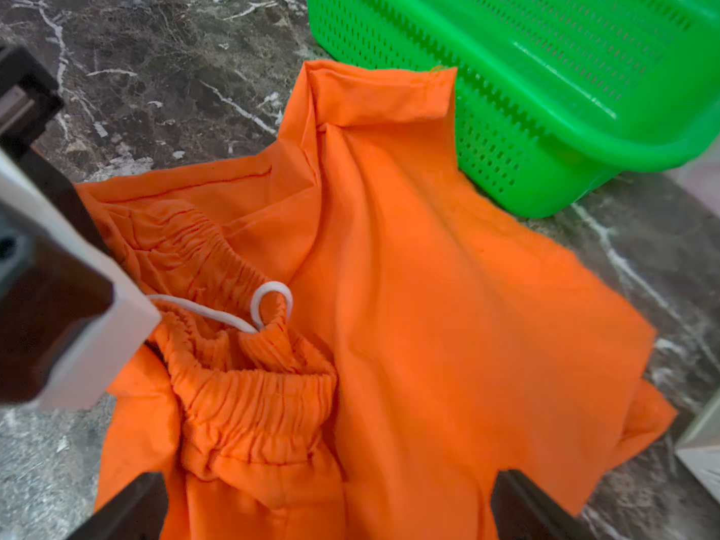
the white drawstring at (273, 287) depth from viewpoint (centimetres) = 20.5
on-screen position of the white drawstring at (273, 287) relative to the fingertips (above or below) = above
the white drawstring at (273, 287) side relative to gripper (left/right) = left
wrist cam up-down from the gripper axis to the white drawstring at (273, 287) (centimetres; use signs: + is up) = +0.1
